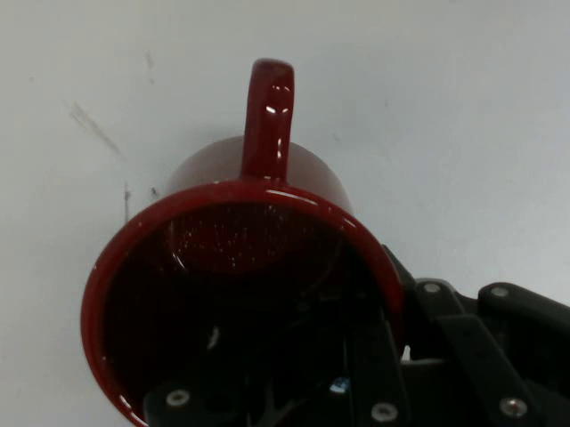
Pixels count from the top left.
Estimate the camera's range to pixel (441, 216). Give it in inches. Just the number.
10.0
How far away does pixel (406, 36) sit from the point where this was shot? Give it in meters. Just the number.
0.265
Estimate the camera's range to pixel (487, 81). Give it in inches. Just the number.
10.1
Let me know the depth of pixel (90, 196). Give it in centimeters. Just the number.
26.9
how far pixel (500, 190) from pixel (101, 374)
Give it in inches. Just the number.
7.4
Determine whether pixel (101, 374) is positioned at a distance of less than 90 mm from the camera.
no
